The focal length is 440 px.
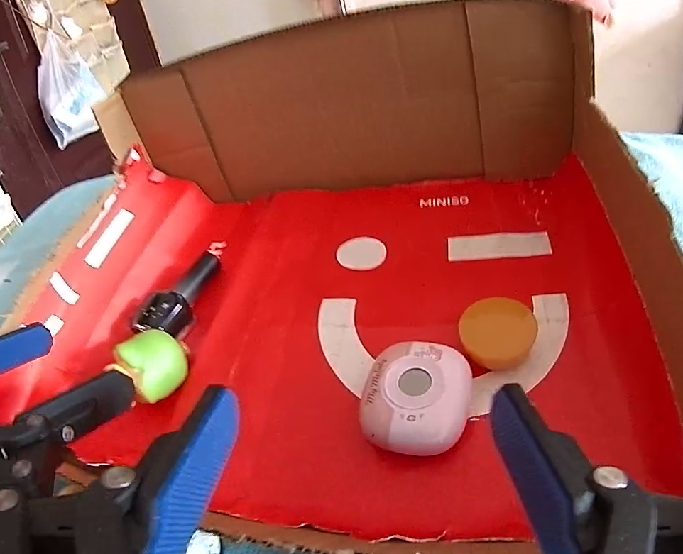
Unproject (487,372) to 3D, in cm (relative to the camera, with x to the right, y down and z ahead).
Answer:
(6.9, 4.5, 19.4)

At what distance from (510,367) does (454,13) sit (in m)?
0.211

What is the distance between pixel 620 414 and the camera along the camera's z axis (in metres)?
0.150

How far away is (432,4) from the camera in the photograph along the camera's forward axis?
0.228 metres

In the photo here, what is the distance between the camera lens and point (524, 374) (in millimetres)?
188

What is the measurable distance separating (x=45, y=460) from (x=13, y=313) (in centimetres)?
17.6

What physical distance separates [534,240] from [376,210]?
0.115 metres

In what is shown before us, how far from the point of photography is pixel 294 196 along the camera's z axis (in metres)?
0.343

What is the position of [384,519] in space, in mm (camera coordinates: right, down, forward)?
(16, 96, 152)

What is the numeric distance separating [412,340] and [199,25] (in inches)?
56.14

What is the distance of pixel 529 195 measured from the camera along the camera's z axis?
284 mm

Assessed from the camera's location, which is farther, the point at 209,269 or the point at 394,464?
the point at 209,269

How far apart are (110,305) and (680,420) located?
32.9 centimetres

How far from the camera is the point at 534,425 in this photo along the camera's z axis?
0.086 meters

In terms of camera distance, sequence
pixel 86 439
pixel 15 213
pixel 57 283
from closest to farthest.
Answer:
pixel 86 439 < pixel 57 283 < pixel 15 213

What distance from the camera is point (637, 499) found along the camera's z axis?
0.058 m

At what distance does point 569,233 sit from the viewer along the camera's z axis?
24.3cm

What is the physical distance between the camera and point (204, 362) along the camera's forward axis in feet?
0.780

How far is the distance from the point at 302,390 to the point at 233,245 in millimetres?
152

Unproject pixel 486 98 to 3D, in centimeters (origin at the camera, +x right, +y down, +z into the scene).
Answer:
(9.7, -12.0, 26.4)

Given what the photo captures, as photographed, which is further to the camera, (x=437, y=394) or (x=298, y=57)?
(x=298, y=57)

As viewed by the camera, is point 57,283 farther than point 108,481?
Yes

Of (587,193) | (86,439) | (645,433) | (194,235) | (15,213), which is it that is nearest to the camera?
(645,433)
